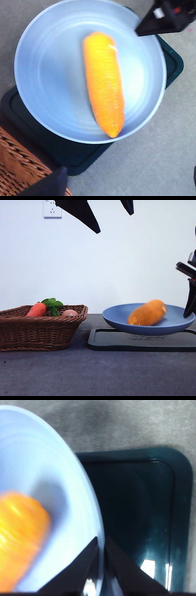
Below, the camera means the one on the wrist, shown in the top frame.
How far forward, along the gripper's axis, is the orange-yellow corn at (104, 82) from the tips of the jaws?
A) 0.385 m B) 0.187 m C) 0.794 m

B)

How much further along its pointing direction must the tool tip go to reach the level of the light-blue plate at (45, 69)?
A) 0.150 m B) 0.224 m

B)

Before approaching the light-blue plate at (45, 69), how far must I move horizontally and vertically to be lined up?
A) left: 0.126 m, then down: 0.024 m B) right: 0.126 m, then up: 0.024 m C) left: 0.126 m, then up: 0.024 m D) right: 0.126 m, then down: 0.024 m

C)

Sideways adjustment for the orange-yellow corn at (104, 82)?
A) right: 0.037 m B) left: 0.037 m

B)

